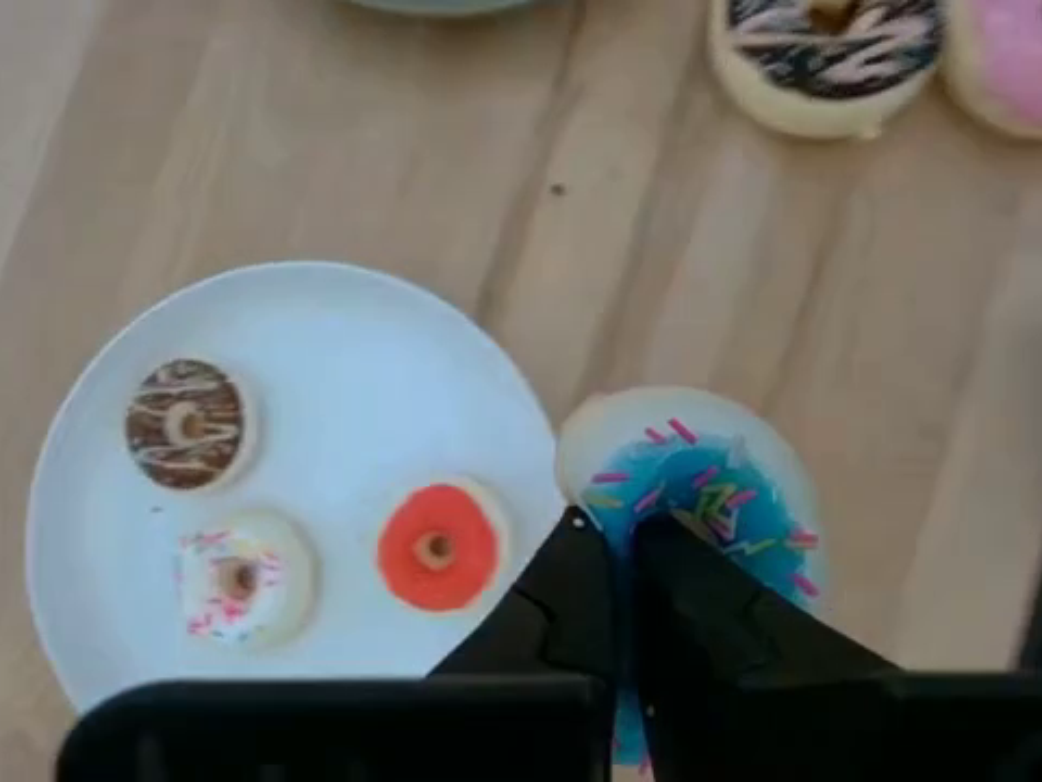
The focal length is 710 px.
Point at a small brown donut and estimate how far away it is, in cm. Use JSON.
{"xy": [189, 426], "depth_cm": 25.4}
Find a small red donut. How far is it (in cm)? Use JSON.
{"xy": [439, 539], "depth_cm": 24.5}
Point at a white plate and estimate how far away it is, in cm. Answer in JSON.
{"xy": [396, 402], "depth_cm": 26.6}
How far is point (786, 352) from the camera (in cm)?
26.8
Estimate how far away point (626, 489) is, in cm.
9.7
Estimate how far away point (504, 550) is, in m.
0.244
